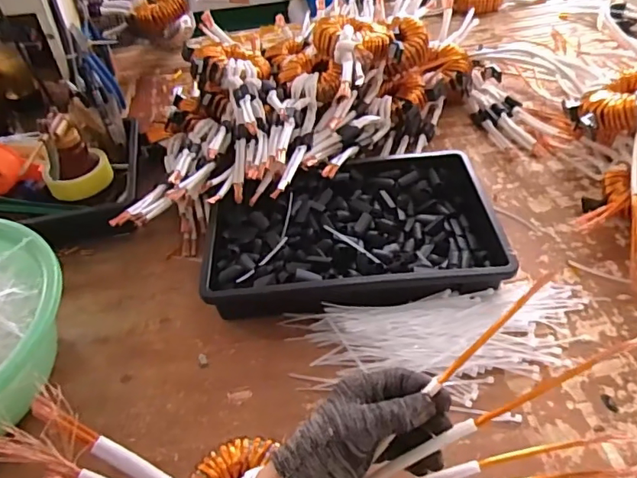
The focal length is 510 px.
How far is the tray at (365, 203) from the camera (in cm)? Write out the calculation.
Opposite edges: (198, 289), (514, 253)
True size: about 42.7 cm
Size in the image = sqrt((514 - 198)^2 + (289 - 253)^2) = 318 px
Distance = focal length * true size / size in the image = 510 * 42.7 / 318 = 68.5 cm
